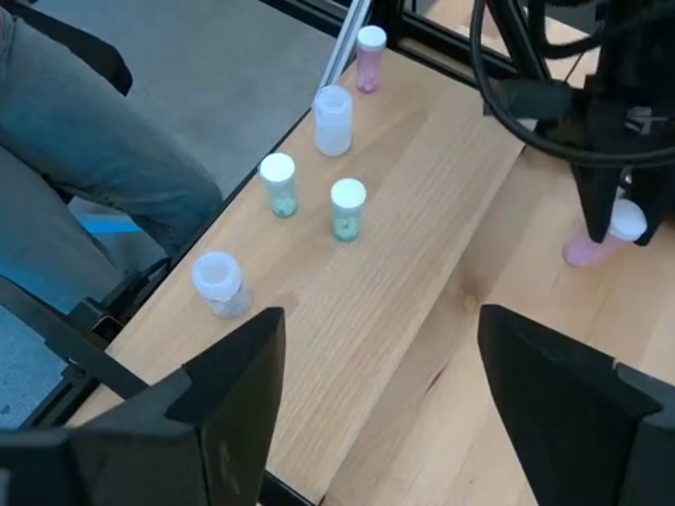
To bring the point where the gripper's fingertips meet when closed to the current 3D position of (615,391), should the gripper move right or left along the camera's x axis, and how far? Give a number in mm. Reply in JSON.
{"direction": "right", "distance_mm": 26}

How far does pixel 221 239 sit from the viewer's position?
391 millimetres

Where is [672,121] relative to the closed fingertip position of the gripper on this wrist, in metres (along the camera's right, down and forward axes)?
(0.178, -0.093, 0.140)

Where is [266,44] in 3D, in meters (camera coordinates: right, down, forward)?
(-0.267, -0.791, 1.706)

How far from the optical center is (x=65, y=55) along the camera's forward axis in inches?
29.42

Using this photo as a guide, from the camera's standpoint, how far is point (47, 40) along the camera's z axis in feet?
2.422

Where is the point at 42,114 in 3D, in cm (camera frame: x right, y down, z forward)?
(-46.2, -21.8, 71.5)

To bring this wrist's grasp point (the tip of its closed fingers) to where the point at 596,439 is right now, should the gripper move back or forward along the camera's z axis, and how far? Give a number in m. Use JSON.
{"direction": "back", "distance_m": 0.044}

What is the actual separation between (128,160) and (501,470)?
0.761m

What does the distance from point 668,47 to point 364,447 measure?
1.094ft

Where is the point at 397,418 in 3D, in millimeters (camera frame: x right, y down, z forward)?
(50, 137, 373)

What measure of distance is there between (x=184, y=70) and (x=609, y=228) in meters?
1.682

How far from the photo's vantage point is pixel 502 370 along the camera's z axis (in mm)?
96

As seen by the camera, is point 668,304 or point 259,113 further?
point 259,113

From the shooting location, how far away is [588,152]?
254 millimetres

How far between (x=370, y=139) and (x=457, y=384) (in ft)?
0.787

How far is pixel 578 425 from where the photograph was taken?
7.0 centimetres

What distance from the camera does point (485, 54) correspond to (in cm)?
52.0

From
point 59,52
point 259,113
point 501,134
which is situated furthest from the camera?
point 259,113

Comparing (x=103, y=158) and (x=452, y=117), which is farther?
(x=103, y=158)

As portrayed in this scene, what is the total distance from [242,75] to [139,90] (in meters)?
0.366

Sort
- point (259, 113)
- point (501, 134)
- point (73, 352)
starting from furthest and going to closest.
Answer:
point (259, 113) → point (501, 134) → point (73, 352)

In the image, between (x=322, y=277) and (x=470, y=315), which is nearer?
(x=322, y=277)

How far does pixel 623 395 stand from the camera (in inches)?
2.45

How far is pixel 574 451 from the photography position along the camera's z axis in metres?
0.071

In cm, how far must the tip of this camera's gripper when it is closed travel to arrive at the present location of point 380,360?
25.0

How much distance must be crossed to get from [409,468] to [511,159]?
0.961ft
